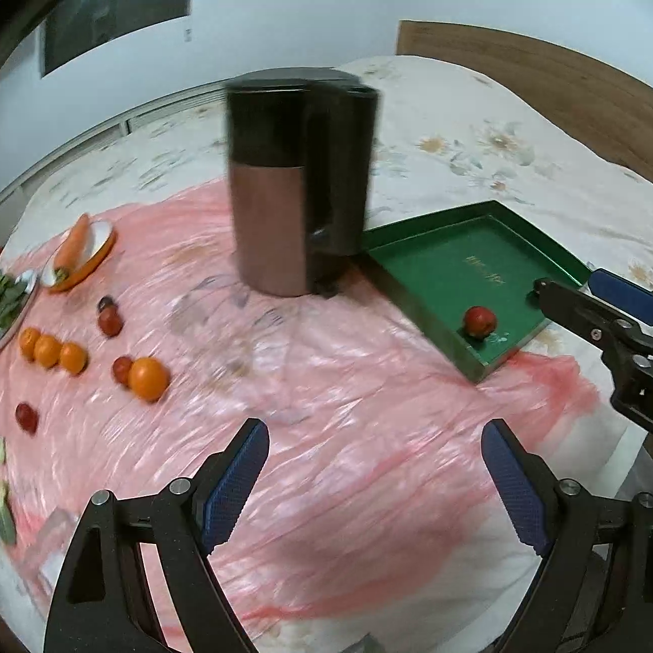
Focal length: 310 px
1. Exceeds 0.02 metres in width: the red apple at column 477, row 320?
Yes.
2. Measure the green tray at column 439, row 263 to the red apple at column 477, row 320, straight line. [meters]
0.122
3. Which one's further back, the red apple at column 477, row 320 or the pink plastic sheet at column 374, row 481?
red apple
